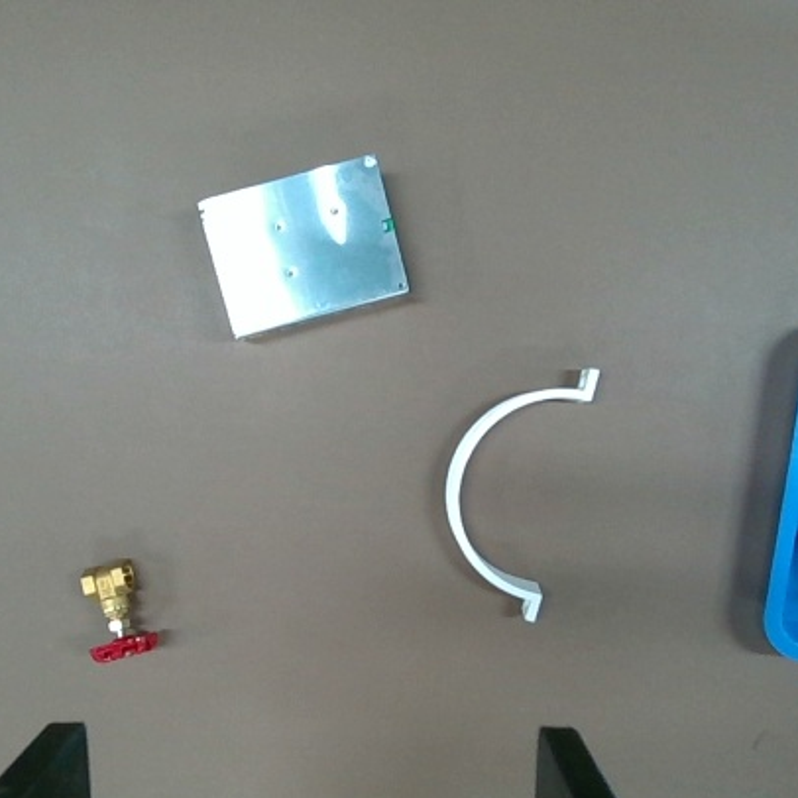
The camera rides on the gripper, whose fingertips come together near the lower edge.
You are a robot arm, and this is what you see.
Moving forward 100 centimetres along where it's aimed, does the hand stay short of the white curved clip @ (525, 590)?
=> no
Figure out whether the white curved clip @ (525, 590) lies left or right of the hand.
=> right
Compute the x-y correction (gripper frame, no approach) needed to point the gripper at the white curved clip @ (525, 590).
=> 13.7 centimetres to the right and 6.0 centimetres down
